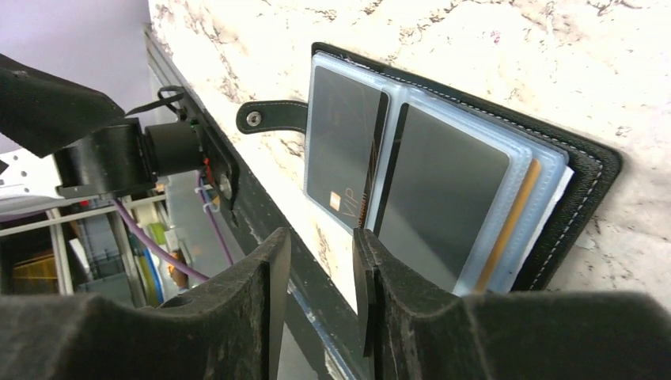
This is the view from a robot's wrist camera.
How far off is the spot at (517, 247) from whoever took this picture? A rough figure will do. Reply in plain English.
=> It's 12 cm away.
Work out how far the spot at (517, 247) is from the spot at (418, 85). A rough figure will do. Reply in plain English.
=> Roughly 8 cm in a straight line.
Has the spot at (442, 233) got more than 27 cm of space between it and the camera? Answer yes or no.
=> No.
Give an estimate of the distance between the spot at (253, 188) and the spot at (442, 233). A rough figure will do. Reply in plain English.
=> Around 24 cm, point to point.
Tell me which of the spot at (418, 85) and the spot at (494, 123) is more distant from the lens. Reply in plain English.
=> The spot at (418, 85) is further.
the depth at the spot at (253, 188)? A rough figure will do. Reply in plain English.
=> Approximately 35 cm.
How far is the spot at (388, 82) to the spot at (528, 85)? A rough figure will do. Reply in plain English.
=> Around 6 cm, point to point.
